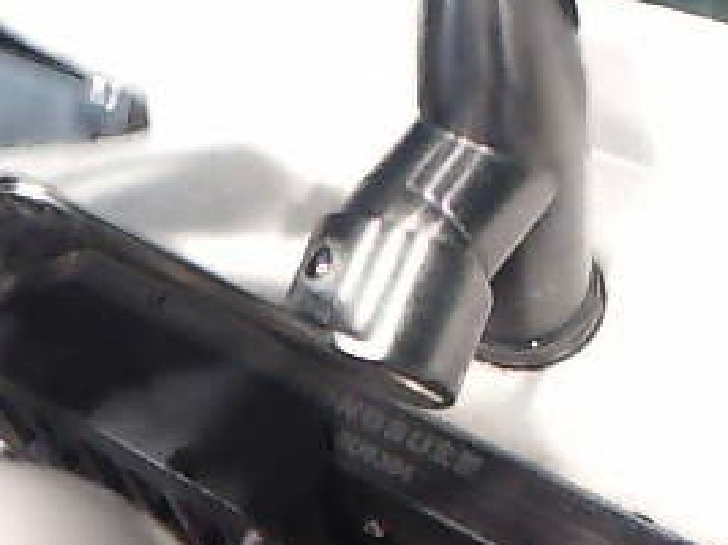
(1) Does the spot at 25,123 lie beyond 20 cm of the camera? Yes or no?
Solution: yes
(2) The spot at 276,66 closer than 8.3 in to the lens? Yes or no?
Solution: no
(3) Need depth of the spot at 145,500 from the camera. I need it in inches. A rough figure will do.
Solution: 14 in, roughly.
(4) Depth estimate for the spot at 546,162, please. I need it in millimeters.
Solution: It's about 293 mm away.
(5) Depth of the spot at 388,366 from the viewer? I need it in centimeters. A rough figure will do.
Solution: It's 27 cm away.
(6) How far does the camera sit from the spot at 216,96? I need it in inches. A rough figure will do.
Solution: Approximately 17 in.
